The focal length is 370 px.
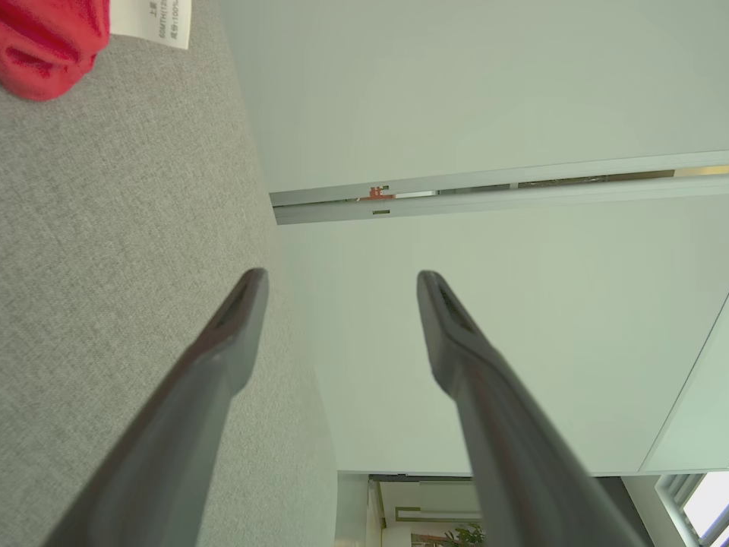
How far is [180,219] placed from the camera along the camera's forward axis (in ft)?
0.74

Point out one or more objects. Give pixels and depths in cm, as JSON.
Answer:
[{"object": "grey fabric", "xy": [138, 172], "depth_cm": 19.0}]

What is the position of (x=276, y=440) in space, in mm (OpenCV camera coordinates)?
(-92, 176, 387)

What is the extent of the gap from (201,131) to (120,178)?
0.10 m

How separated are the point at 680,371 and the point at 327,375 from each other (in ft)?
3.00

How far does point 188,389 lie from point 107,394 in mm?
138

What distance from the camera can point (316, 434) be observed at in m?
0.58

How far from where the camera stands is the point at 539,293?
0.87 m

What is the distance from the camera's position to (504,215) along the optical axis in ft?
2.51

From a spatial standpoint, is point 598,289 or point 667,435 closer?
point 598,289

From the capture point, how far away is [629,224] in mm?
773

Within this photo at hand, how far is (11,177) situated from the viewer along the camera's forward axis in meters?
0.12

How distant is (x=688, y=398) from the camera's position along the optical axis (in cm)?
106.4

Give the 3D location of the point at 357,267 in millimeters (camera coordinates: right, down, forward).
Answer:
(-17, -15, 844)

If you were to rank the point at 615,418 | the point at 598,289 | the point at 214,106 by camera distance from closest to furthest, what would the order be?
1. the point at 214,106
2. the point at 598,289
3. the point at 615,418

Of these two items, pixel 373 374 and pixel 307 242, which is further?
pixel 373 374

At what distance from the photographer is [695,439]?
3.790ft

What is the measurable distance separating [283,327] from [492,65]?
53.7 cm
